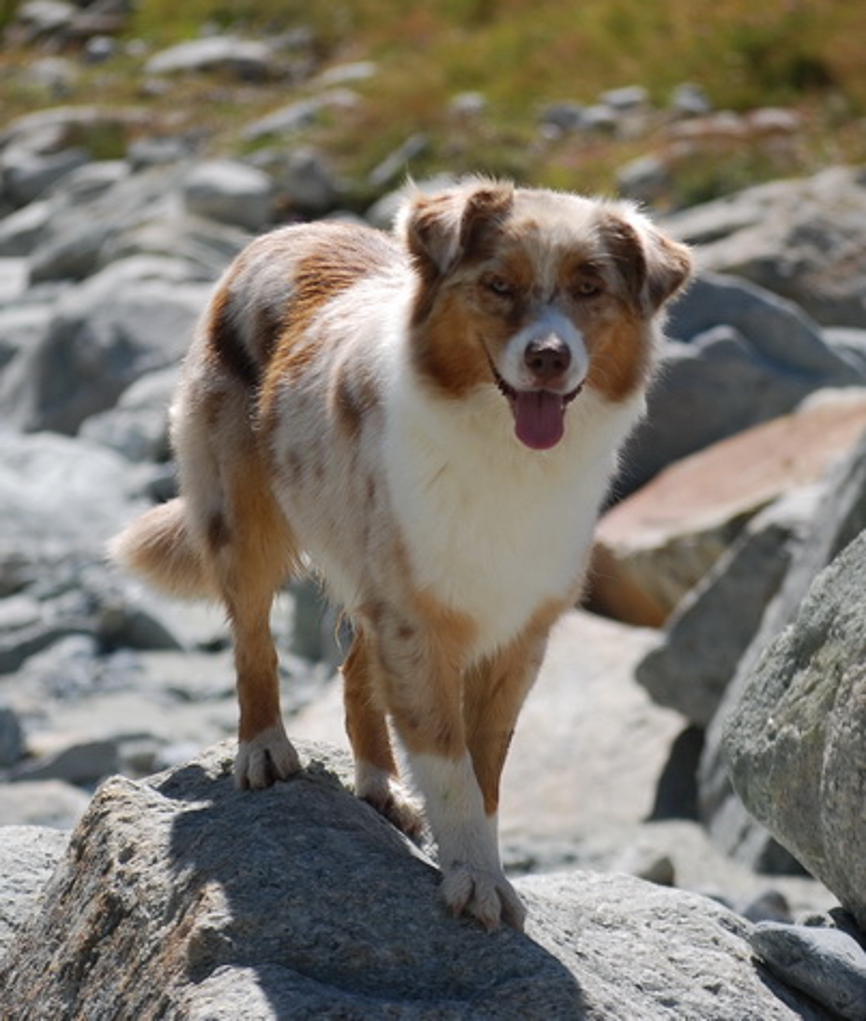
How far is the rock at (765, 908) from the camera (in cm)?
749.0
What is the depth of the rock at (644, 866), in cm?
824.2
